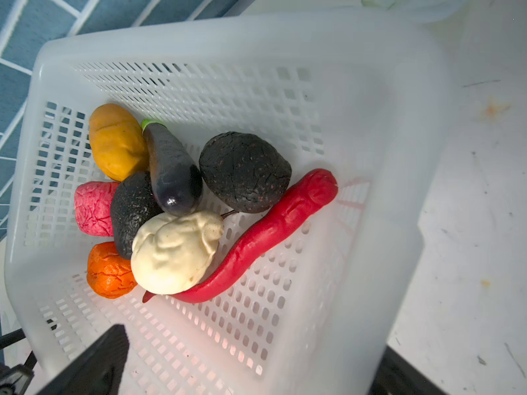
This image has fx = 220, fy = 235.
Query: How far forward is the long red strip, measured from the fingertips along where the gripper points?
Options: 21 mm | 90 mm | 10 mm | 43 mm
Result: 90 mm
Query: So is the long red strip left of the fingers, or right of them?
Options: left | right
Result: right
